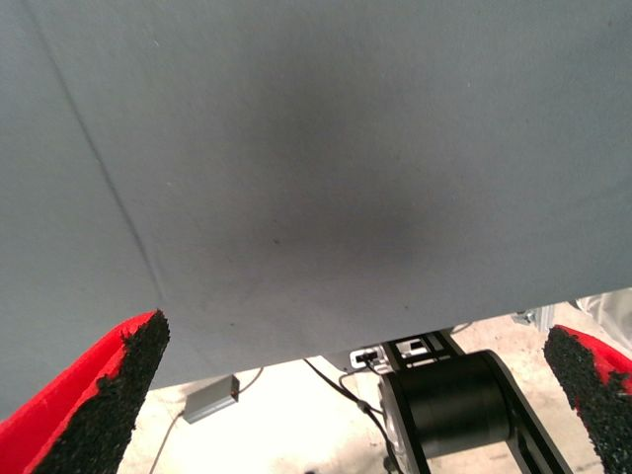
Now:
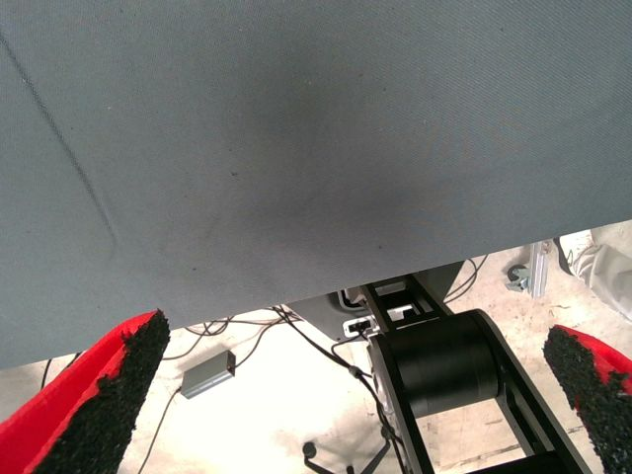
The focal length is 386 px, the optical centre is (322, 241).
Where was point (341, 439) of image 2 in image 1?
[342, 470]
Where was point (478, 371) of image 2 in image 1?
[489, 414]
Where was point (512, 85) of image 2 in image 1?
[535, 167]
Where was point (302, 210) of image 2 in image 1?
[336, 274]
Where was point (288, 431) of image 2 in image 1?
[289, 460]
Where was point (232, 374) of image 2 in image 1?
[236, 400]
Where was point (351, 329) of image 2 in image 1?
[358, 359]
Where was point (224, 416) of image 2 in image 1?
[225, 442]
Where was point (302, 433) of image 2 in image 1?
[303, 462]
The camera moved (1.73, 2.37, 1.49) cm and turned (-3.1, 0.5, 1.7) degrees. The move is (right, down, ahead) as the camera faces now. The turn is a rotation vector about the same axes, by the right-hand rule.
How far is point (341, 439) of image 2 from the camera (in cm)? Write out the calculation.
In image 1: (342, 470)
Lens distortion: small
Corrected for the turn = (342, 470) rotated by (3.1, -0.5, -1.7) degrees = (344, 442)
Parallax in x = 344 - 341 = 3 px, too small to triangulate
Estimated depth ≈ 179.9 cm
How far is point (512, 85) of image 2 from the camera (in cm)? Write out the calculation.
In image 1: (535, 167)
Lens distortion: small
Corrected for the turn = (535, 167) rotated by (3.1, -0.5, -1.7) degrees = (531, 139)
Parallax in y = 139 - 85 = 54 px
Pixels from centre = 139 - 241 = -102 px
Depth = (focal length × move down - pixels from centre × move ahead) / parallax = (386 × 2.37 - (-102) × 1.49) / 54 = (914.82 - (-151.98)) / 54 = 1066.8 / 54 = 19.8 cm
